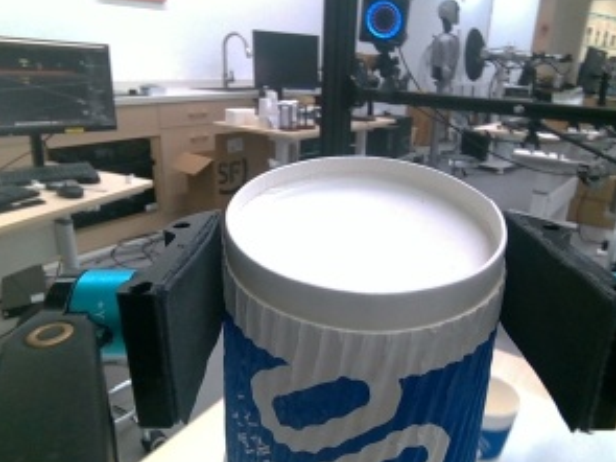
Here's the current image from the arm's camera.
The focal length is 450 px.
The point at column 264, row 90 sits 3.1m from the camera.
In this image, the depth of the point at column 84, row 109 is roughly 1.7m.
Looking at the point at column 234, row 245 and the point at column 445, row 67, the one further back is the point at column 445, row 67.
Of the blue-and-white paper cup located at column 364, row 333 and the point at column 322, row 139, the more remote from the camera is the point at column 322, row 139.
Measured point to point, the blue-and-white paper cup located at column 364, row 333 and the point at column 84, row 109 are 1.9m apart.
